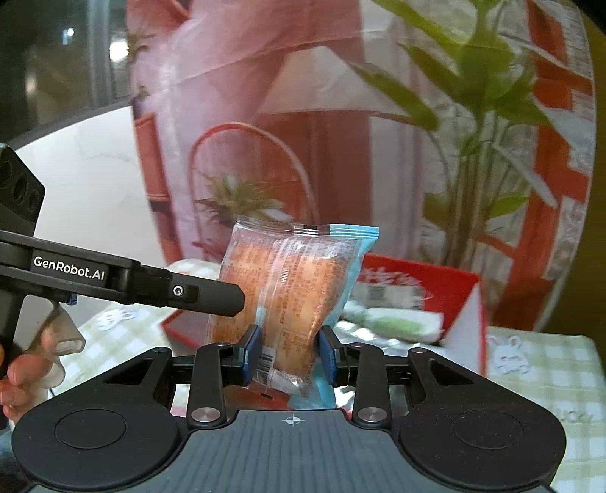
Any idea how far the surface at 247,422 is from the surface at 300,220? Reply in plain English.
The distance separating the surface at 247,422 and the surface at 300,220 is roughly 54.6 centimetres.
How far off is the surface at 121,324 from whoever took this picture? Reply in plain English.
In this image, the depth of the surface at 121,324 is roughly 47.4 centimetres.
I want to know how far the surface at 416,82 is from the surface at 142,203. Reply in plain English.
The segment joining the surface at 416,82 and the surface at 142,203 has a length of 110.1 centimetres.
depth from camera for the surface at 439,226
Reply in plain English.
The depth of the surface at 439,226 is 45.8 centimetres.
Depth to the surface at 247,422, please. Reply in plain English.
From where the picture was taken, the surface at 247,422 is about 5.5 centimetres away.
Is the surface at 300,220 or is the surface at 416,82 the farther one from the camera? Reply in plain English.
Between the surface at 300,220 and the surface at 416,82, the greater distance from the camera belongs to the surface at 300,220.
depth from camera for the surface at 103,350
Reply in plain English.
Measured from the camera, the surface at 103,350 is 40.8 centimetres away.
